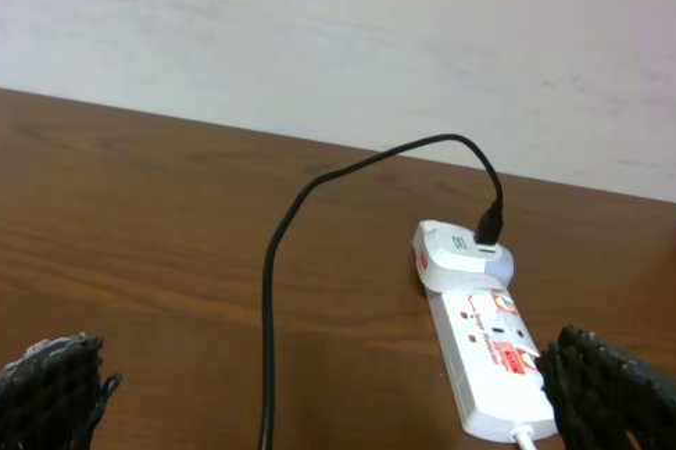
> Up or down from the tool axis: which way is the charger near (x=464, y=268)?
down
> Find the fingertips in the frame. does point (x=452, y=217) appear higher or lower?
higher
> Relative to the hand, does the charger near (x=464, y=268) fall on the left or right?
right
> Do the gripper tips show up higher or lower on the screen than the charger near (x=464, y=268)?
lower
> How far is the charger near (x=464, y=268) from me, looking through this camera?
13.4 inches
